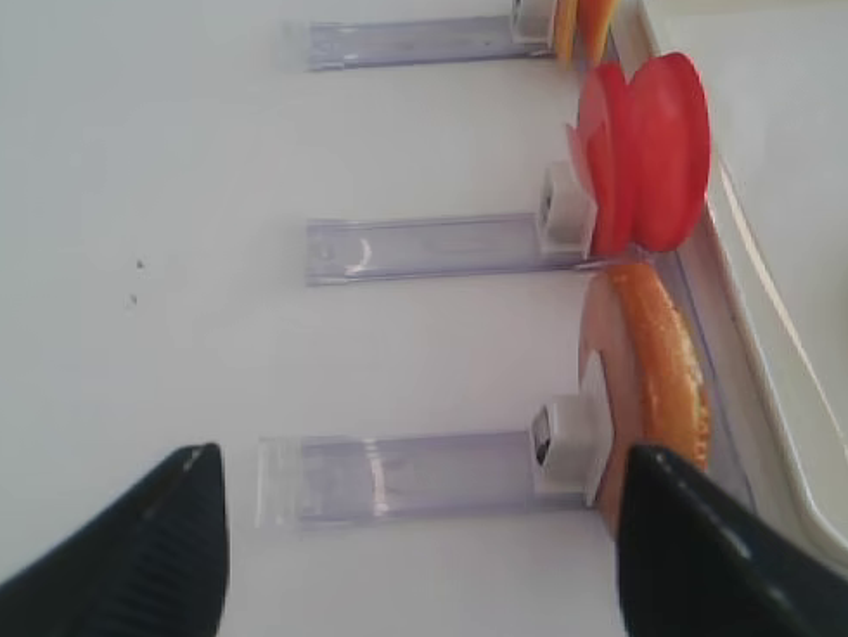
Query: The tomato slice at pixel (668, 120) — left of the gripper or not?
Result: No.
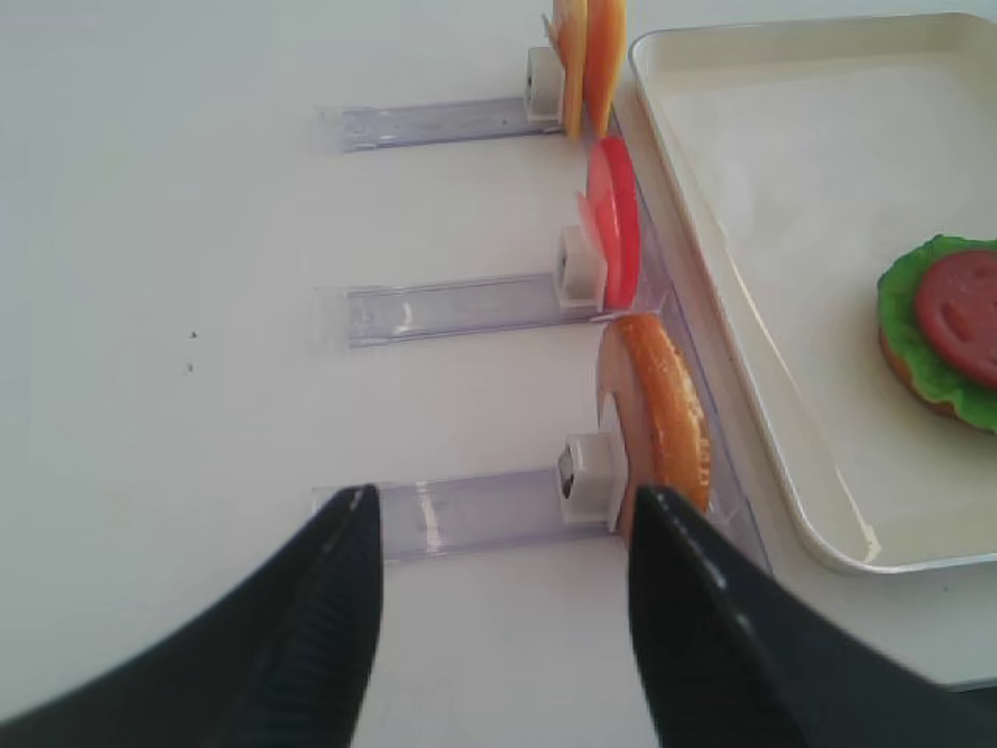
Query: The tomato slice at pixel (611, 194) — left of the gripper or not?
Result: No.
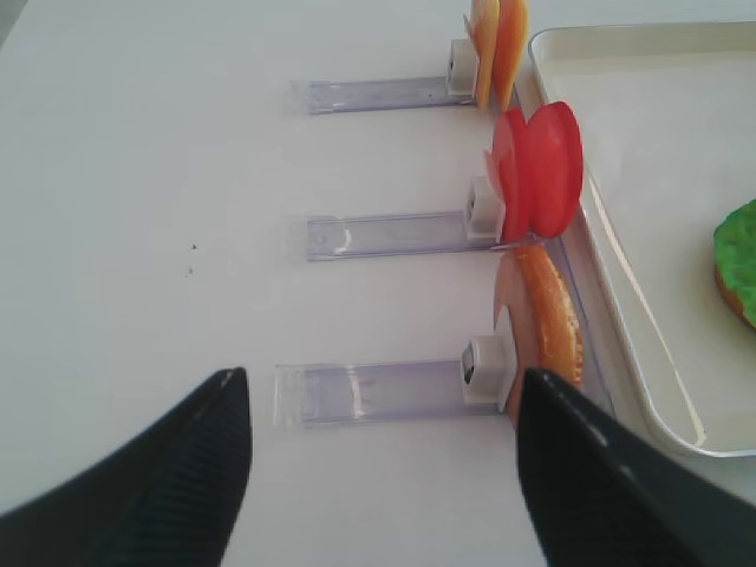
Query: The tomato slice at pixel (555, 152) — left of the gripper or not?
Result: No.
